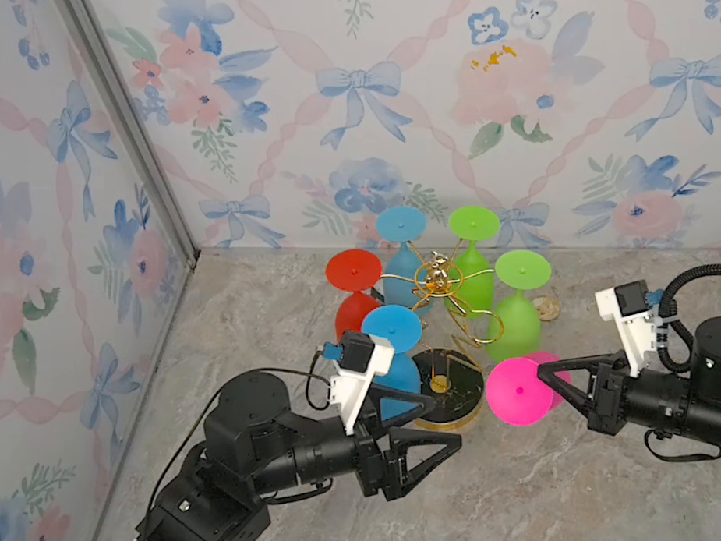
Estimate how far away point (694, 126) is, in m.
1.044
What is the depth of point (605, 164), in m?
1.113
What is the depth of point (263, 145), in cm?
107.5
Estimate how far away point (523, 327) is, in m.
0.836
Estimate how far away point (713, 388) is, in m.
0.502
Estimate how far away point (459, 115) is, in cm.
102.5
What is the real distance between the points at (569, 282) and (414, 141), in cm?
42.1
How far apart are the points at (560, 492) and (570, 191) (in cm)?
58.6
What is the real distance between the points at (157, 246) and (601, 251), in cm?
91.2
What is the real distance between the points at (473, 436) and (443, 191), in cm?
48.8
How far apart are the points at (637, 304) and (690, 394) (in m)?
0.097
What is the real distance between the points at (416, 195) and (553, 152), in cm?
27.9
